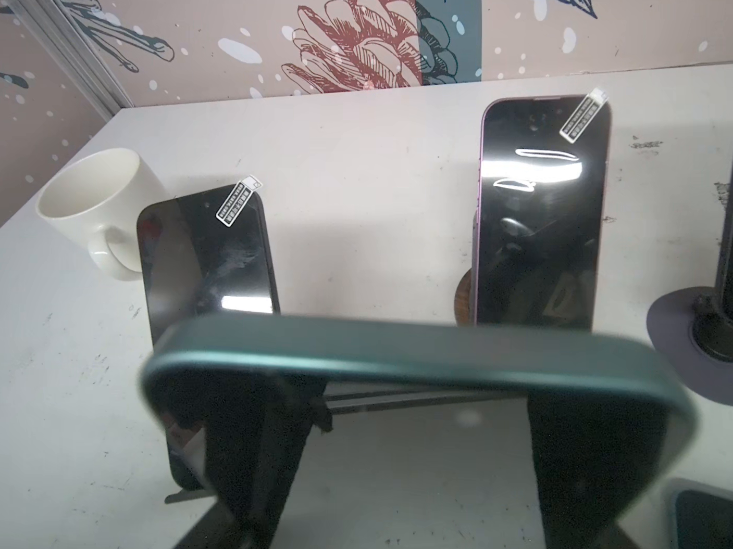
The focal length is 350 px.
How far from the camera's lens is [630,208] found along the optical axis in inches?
11.54

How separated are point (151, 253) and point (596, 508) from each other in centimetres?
22.5

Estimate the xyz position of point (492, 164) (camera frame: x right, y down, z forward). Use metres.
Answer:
(0.076, -0.061, 0.201)

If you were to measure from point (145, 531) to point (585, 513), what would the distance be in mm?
291

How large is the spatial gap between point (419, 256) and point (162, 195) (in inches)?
9.22

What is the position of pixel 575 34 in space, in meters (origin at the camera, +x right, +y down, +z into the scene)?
(0.275, -0.295, 0.430)

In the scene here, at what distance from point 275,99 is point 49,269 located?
0.348 m

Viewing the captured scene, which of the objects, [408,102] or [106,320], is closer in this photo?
[106,320]

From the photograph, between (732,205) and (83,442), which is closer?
(732,205)

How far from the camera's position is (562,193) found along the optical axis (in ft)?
0.631

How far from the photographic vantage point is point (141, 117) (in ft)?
2.031

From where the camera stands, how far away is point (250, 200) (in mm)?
199

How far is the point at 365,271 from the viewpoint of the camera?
0.325m

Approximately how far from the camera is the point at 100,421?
0.993 feet

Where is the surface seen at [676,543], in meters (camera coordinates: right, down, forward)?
(0.161, 0.131, 0.163)

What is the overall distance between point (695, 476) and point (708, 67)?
453 millimetres

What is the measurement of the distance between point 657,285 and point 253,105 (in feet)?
1.845

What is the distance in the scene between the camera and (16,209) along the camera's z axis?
1.905 ft

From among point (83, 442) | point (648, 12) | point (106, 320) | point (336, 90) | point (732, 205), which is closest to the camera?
point (732, 205)

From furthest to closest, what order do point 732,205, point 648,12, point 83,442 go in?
point 648,12
point 83,442
point 732,205

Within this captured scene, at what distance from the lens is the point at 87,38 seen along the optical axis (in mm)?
619

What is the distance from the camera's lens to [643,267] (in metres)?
0.258

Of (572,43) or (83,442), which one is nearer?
(83,442)
